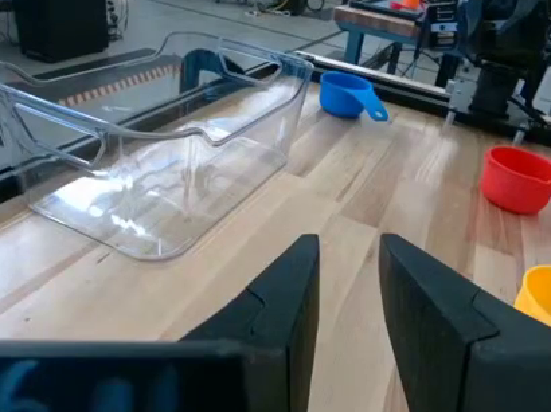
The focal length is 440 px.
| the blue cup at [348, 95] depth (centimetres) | 61.0 |
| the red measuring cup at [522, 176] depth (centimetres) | 44.2 |
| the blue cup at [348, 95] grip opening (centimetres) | 8.3 |
